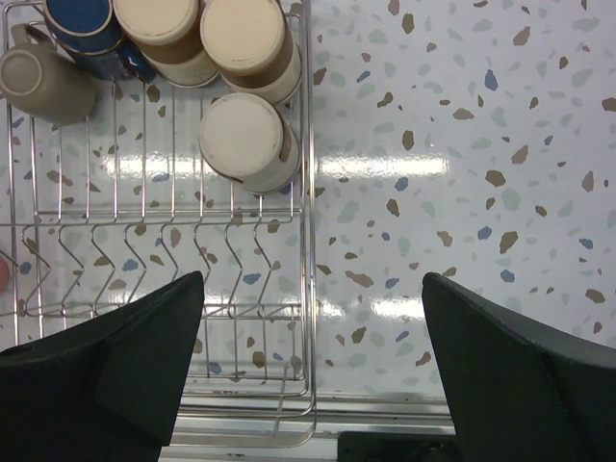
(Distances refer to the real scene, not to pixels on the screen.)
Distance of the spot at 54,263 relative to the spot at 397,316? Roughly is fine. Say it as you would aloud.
Three hundred eighty-one millimetres
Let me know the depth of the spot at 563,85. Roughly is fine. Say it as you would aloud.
Three hundred eighty-two millimetres
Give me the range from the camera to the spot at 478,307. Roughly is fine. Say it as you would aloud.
One hundred three millimetres
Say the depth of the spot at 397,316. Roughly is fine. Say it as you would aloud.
Four hundred millimetres
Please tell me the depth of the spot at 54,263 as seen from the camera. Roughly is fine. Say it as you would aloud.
Four hundred sixteen millimetres
